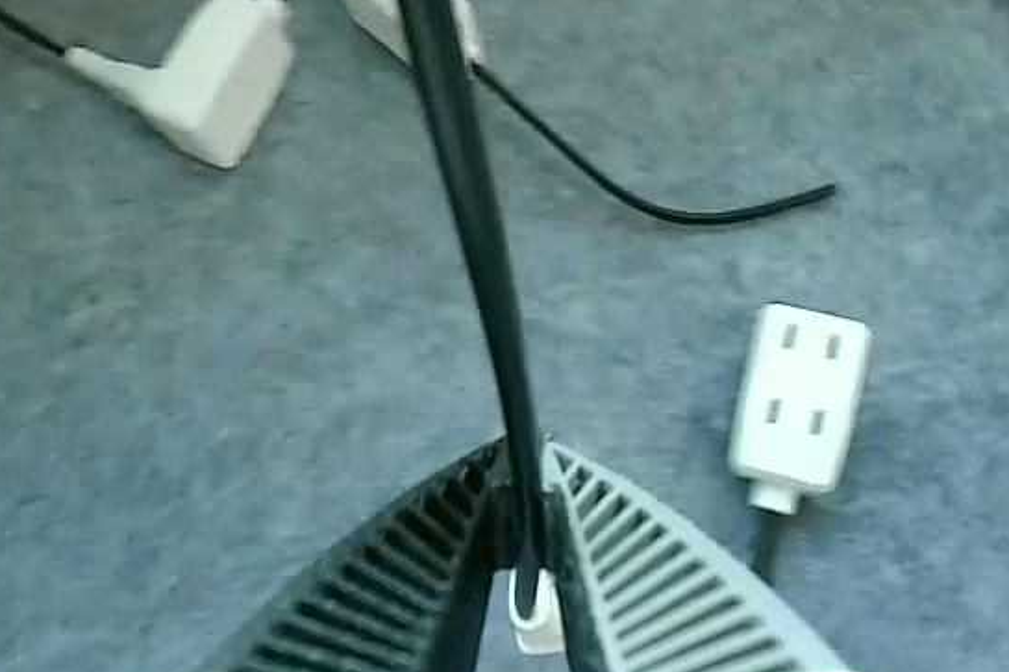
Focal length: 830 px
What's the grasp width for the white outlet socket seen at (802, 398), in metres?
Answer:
0.031 m
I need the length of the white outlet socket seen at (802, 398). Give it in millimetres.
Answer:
57 mm
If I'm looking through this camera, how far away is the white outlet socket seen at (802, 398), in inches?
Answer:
9.0 in
